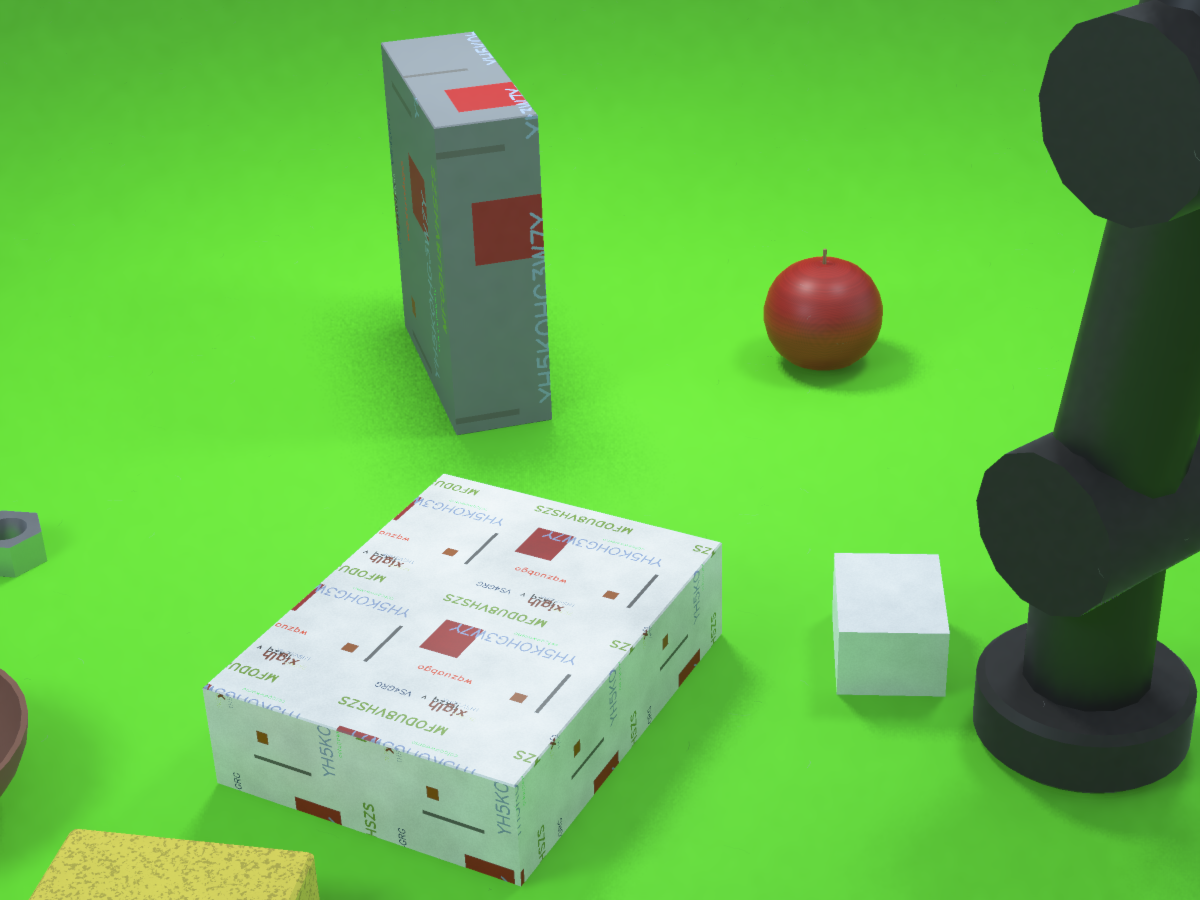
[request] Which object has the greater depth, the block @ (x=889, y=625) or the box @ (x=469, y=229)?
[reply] the box
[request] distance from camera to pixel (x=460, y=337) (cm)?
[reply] ~124.6 cm
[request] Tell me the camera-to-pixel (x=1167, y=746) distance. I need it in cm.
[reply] ~95.1 cm
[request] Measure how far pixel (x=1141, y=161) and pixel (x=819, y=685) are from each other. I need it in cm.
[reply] ~38.5 cm
